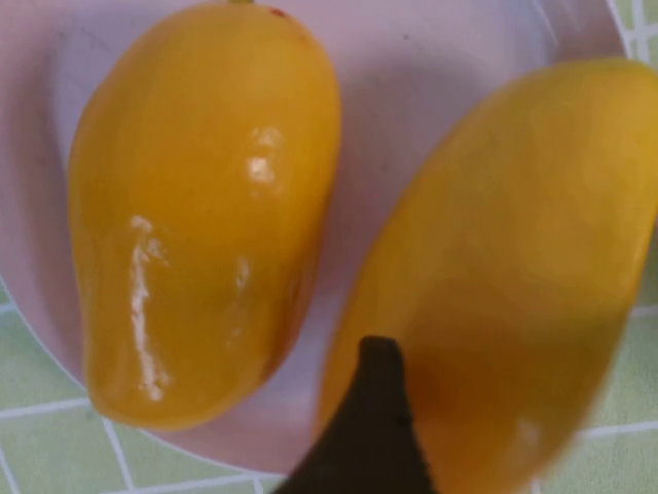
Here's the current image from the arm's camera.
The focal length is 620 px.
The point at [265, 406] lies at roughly 214 mm from the camera.
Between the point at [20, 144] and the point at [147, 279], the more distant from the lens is the point at [20, 144].
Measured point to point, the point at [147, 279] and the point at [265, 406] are 82 mm apart.
